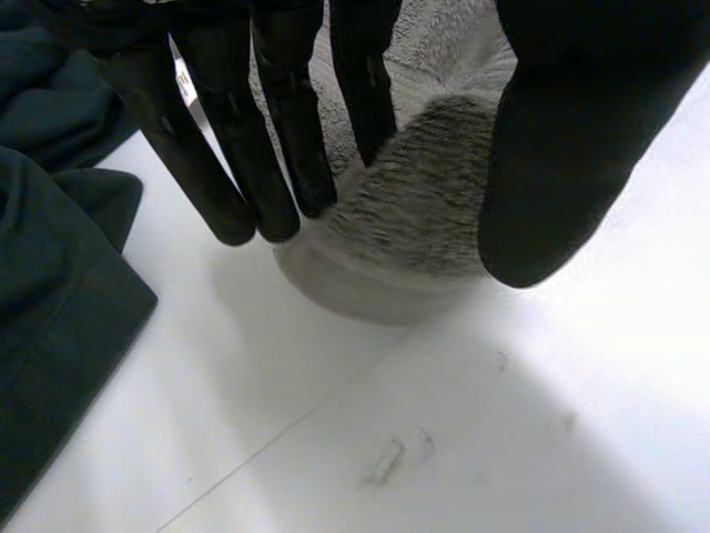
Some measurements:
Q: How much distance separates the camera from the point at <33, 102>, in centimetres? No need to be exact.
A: about 25 centimetres
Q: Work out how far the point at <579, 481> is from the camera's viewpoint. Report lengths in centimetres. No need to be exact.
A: about 12 centimetres
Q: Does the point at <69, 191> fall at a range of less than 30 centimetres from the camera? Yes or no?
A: yes
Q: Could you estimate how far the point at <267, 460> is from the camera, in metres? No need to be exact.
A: about 0.15 metres
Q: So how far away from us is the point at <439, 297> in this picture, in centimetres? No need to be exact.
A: about 15 centimetres
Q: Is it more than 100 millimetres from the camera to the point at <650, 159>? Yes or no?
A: yes
